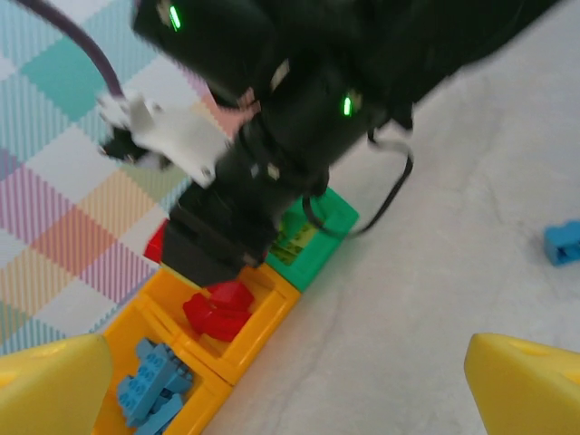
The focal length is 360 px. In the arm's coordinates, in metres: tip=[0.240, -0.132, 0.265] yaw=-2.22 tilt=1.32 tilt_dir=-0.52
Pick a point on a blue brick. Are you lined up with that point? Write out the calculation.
Blue brick: pixel (560, 239)
Spot straight below the gripper: below the picture
Gap right in the picture ≈ 0.148 m
Gap up in the picture ≈ 0.162 m
Picture right, in the arm's axes = (cos(yaw), sin(yaw)) = (cos(-2.22), sin(-2.22)) = (-0.605, -0.797)
Picture up, in the arm's axes = (-sin(yaw), cos(yaw)) = (0.797, -0.605)
Move = gap right · picture right + gap up · picture up = 0.148 · (-0.605, -0.797) + 0.162 · (0.797, -0.605) = (0.040, -0.216) m
Goal = tip + move = (0.240, -0.132) + (0.040, -0.216) = (0.280, -0.348) m
Distance to move = √(0.040² + (-0.216)²) = 0.220 m
Lined up (within 0.02 m)? 0.220 ≥ 0.02, so no
